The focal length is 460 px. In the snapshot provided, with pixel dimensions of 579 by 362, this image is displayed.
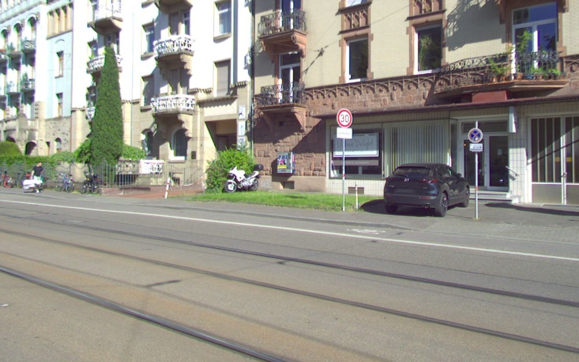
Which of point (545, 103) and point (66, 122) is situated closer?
point (545, 103)

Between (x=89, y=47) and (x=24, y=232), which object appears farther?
(x=89, y=47)

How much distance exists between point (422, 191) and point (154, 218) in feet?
25.6

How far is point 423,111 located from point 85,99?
2809 cm

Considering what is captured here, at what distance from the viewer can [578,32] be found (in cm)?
1531

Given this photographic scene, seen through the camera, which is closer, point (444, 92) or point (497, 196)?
point (497, 196)

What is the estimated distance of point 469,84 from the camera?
57.9 feet

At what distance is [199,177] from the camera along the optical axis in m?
27.4

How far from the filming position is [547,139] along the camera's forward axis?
642 inches

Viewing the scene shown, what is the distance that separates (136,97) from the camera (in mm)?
32084

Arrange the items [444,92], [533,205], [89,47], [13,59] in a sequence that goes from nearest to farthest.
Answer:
[533,205]
[444,92]
[89,47]
[13,59]

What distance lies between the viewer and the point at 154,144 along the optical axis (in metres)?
30.8

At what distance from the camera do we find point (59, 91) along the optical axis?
38999 millimetres

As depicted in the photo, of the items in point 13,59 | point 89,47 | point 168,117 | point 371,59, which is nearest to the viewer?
point 371,59

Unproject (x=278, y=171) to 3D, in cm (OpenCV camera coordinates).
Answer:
(-55, -49, 2346)

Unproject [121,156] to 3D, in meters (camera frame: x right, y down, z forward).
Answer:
(-9.33, -1.36, 26.05)

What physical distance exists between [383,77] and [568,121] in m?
7.39

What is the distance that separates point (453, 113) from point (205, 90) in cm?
1507

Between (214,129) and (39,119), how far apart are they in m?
21.2

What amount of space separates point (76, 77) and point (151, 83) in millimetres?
9509

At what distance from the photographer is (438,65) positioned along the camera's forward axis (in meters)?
18.8

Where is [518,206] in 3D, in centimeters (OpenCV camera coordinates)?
(777, 83, 1557)

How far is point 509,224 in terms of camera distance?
12.1 metres
